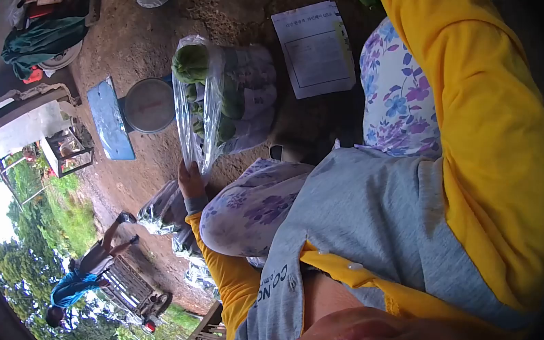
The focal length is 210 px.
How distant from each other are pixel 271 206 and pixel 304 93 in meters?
0.388

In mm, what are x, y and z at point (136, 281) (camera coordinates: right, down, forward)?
(-1676, 1403, 1962)

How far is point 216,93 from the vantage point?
377 mm

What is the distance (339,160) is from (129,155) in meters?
0.634

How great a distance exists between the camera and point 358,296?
0.435ft

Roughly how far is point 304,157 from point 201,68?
1.425 ft

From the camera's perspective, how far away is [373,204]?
0.556 ft

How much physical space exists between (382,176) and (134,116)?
30.29 inches

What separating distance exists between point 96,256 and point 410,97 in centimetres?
227.6

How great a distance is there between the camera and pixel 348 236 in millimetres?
182

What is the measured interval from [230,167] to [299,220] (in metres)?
0.629

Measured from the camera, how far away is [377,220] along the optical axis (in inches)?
6.22

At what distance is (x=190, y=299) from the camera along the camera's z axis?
2.328 metres

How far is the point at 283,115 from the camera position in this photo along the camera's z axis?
0.669 metres

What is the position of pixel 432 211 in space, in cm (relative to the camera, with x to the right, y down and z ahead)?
(9.5, 2.2, 9.5)

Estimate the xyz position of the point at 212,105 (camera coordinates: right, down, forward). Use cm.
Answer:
(-11.4, -12.7, 38.7)

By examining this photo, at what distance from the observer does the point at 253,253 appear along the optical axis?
0.392 meters

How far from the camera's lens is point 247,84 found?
0.466 meters

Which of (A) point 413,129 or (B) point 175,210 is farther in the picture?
(B) point 175,210
